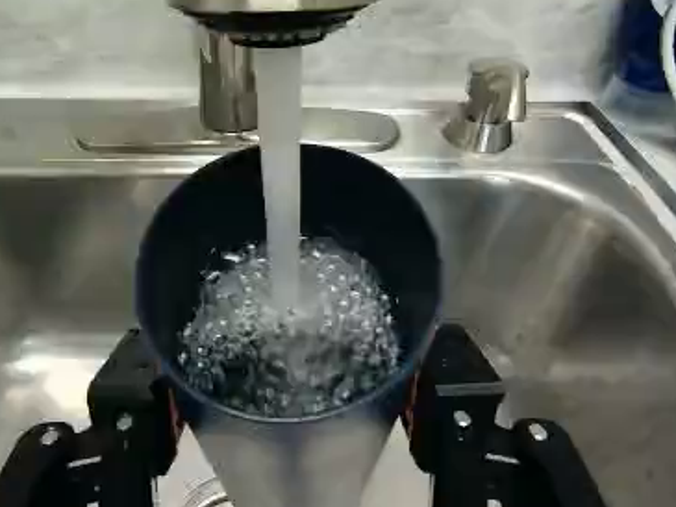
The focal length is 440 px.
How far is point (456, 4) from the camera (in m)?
0.367
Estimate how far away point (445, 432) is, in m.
0.119
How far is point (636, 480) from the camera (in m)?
0.261
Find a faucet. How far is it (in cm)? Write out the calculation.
Pixel: (497, 82)
Endpoints: (467, 96), (523, 120)
Size in pixels = √((523 − 467)² + (120 − 96)²) = 61 px
Physical size ≈ 4.4 cm
Distance from the camera = focal length × physical size ÷ size in pixels = 440 × 4.4 ÷ 61 = 31.7 cm
